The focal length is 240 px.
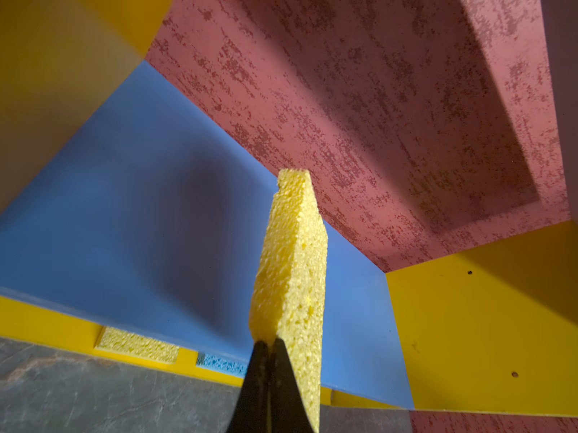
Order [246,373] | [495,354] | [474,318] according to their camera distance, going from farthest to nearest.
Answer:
[474,318] → [495,354] → [246,373]

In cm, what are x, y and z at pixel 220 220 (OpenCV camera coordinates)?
(-6.2, 0.4, 21.4)

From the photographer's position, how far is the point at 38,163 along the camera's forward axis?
0.116 metres

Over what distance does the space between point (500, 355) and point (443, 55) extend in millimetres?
352

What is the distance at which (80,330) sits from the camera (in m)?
0.210

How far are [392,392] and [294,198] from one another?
0.341 m

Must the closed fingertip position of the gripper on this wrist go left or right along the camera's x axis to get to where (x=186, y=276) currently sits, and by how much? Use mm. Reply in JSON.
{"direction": "left", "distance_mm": 66}

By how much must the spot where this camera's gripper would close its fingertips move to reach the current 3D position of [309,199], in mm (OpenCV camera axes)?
(18, -58, 34)

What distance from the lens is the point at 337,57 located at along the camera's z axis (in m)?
0.280

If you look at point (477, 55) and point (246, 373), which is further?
point (477, 55)

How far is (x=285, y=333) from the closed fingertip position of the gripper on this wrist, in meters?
0.009

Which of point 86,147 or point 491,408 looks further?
point 491,408

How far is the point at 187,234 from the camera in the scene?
18.3cm

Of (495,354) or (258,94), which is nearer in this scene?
(258,94)

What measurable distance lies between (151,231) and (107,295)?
4.6cm

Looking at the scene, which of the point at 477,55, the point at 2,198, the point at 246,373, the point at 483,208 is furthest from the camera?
the point at 483,208

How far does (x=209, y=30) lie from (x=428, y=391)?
531mm

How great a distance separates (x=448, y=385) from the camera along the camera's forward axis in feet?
1.172

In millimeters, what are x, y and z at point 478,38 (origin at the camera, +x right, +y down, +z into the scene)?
(188, -167, 259)

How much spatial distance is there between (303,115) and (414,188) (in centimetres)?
20.9

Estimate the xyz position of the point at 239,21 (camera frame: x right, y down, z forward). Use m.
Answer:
(-0.055, -0.201, 0.263)

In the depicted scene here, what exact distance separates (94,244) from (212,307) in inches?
3.38

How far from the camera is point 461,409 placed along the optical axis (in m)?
0.339

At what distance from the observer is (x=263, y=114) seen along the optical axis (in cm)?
33.5

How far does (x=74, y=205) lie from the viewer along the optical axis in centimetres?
13.1

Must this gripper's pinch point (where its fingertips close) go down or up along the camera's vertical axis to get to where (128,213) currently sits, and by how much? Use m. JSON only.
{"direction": "up", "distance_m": 0.051}

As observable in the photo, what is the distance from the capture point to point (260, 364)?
0.081 metres
